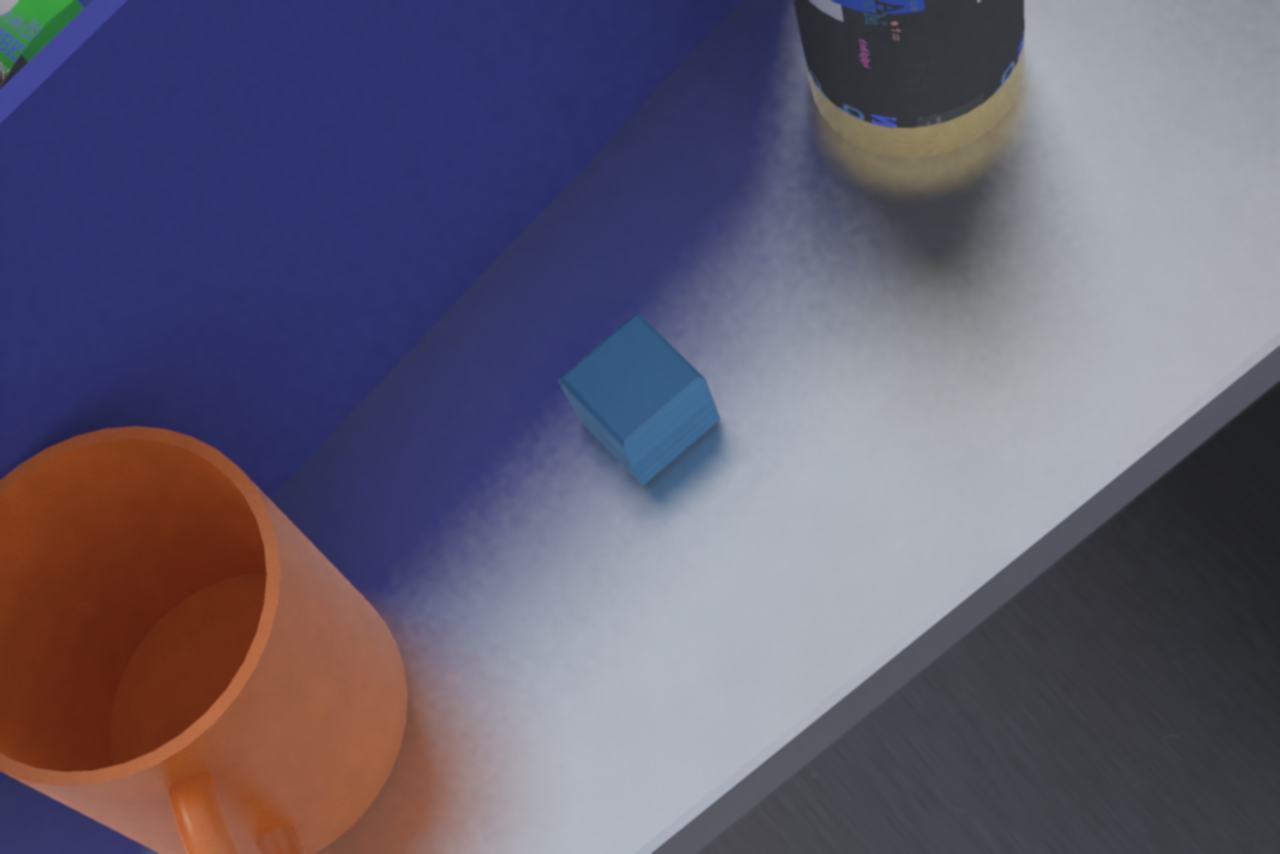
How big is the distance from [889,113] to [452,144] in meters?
0.115

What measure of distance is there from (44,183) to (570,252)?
0.177 m

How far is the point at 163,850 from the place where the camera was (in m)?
0.467

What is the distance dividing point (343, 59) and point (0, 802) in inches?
8.44

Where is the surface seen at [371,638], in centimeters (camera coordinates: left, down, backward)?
(6.5, 5.1, -47.6)

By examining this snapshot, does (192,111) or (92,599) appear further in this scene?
(92,599)

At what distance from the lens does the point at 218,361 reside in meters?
0.476

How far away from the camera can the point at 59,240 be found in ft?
1.345

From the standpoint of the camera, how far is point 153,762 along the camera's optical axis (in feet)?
1.326

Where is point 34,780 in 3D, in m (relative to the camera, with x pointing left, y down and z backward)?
(0.126, 0.073, -0.408)

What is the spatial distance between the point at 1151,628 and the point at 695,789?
0.800 meters

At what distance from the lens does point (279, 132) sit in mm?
444

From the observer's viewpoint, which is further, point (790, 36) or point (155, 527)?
point (790, 36)

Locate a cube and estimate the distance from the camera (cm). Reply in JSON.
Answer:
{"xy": [640, 398], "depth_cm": 48.9}

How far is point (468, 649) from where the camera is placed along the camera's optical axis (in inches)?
19.69

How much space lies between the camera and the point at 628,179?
1.799ft

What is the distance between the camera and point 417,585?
0.510 metres

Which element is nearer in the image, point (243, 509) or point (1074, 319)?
point (243, 509)
